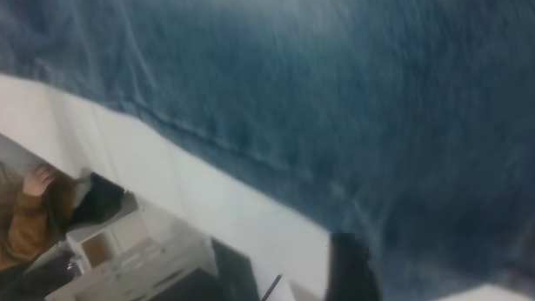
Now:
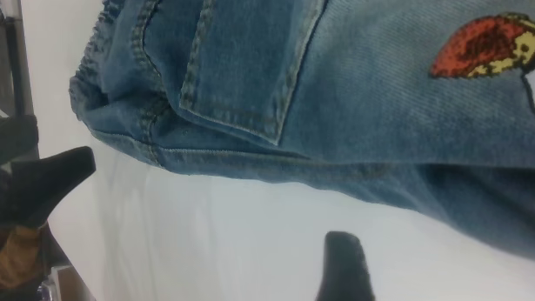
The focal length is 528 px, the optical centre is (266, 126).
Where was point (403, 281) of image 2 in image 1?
out of view
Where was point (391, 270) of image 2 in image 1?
out of view
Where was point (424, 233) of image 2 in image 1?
out of view
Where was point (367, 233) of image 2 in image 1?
out of view
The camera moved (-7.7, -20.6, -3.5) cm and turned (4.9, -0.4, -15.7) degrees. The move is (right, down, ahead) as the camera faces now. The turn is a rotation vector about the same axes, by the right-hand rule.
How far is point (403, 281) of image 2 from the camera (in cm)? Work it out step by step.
Same point in image 1: out of view, so can't triangulate
Depth ≈ 22.0 cm
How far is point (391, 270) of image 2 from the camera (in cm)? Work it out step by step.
Same point in image 1: out of view, so can't triangulate
Depth ≈ 22.5 cm
